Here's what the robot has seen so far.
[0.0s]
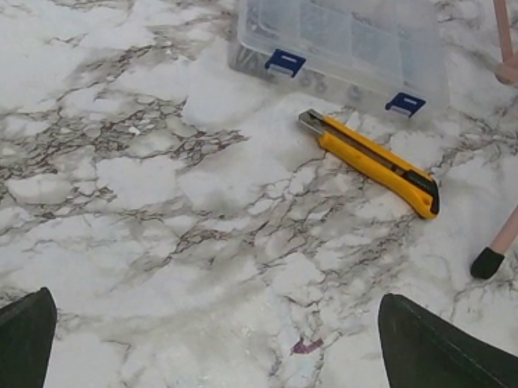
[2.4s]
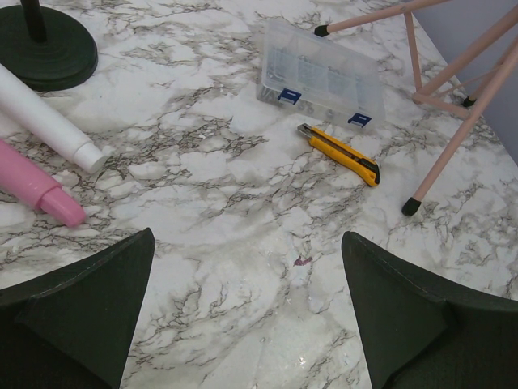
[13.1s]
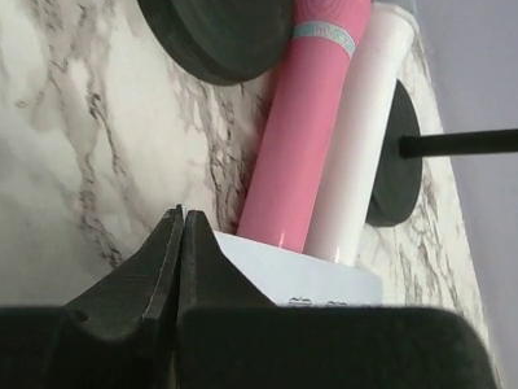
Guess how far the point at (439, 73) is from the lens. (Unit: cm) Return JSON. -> {"result_cm": 51.8}
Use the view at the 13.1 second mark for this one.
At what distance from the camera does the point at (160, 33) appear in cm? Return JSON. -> {"result_cm": 20.9}
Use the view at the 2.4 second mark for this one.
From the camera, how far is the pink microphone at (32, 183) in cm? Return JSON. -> {"result_cm": 28.2}
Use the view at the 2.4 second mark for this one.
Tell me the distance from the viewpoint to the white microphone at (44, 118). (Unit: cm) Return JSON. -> {"result_cm": 30.7}
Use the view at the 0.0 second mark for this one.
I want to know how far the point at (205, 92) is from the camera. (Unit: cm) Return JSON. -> {"result_cm": 45.0}
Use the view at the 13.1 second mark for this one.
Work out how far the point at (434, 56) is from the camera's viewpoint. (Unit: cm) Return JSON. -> {"result_cm": 51.1}
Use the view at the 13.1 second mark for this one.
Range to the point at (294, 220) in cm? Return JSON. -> {"result_cm": 24.1}
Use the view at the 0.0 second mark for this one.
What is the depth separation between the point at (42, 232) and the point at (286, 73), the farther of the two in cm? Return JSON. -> {"result_cm": 12.2}
